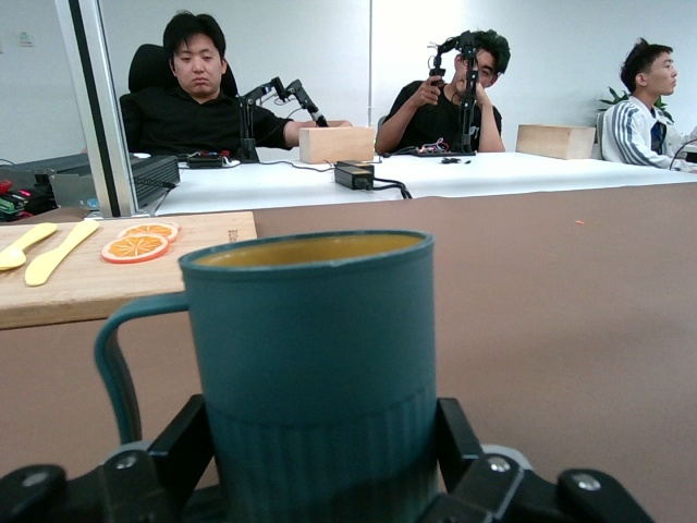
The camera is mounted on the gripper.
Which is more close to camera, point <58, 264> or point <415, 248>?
point <415, 248>
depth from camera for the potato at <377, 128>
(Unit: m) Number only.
No potato visible
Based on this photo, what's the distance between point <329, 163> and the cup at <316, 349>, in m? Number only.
1.118
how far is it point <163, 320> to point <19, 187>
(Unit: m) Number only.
0.595
